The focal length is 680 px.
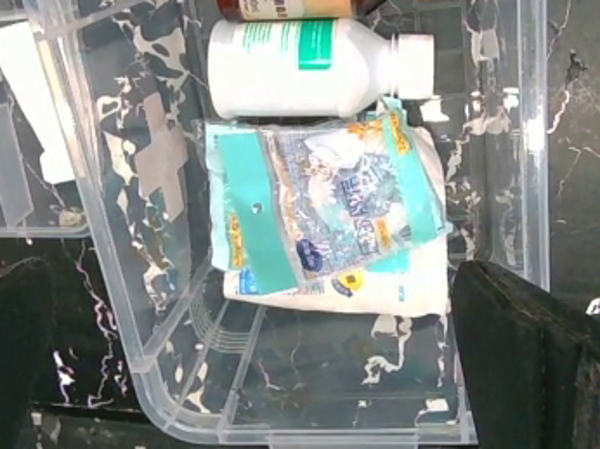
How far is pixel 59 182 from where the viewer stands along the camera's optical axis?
1.235 feet

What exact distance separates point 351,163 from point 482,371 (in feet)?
0.598

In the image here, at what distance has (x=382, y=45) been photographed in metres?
0.298

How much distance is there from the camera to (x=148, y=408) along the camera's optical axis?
11.43 inches

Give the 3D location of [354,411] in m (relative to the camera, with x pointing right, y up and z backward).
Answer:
(0.023, -0.080, -0.297)

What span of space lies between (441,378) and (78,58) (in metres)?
0.278

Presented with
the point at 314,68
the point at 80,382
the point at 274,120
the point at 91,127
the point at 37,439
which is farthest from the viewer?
the point at 37,439

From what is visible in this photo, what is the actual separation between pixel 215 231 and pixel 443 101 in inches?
5.07

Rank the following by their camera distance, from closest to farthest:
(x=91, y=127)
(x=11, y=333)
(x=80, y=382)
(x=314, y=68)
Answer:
(x=11, y=333) < (x=91, y=127) < (x=314, y=68) < (x=80, y=382)

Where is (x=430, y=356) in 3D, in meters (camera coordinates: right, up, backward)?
(0.076, -0.077, -0.404)

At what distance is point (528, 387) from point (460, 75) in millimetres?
247

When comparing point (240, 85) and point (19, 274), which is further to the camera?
point (240, 85)

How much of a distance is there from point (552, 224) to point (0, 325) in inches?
11.91

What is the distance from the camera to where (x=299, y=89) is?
30.0 centimetres

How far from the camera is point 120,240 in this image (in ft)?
0.868

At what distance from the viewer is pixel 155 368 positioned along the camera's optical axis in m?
0.290

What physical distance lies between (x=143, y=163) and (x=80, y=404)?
0.246 m

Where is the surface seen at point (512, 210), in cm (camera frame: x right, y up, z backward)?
(7.7, 0.5, -24.8)

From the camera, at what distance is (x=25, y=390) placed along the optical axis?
0.130 meters

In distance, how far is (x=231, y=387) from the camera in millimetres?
315

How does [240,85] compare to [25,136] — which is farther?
[25,136]

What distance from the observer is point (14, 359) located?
4.91 inches
